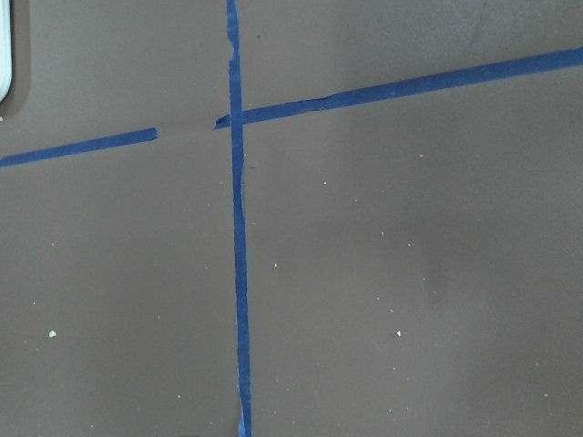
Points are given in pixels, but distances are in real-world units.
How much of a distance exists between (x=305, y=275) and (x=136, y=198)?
0.158 metres

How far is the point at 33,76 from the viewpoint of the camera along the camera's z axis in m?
0.396

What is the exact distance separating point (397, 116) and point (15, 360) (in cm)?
39.4

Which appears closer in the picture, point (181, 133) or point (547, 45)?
point (547, 45)

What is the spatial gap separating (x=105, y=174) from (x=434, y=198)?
0.872 ft

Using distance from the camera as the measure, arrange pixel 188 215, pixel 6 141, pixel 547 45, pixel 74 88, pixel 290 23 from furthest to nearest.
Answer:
pixel 6 141, pixel 74 88, pixel 188 215, pixel 290 23, pixel 547 45

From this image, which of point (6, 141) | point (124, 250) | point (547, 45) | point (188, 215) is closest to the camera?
point (547, 45)

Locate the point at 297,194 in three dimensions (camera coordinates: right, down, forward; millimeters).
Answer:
(3, -16, 291)

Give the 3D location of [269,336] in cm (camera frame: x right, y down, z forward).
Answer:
(-1.6, 8.3, 29.3)

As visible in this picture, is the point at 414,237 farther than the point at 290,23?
No

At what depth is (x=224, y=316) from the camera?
1.009 feet

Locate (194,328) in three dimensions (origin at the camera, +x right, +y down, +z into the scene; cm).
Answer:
(-7.4, 8.3, 31.6)

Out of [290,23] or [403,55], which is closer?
[403,55]

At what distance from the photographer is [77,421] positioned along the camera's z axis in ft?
1.160

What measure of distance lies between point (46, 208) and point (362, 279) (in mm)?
294

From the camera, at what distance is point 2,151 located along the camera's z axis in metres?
0.408

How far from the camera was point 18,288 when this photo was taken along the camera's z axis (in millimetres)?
389

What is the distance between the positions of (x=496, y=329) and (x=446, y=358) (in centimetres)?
3.3

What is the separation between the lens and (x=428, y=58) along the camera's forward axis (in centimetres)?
26.2

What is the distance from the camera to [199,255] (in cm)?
31.8

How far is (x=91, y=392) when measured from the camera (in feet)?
1.149

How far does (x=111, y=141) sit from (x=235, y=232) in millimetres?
143

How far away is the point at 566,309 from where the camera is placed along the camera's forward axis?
22.9cm
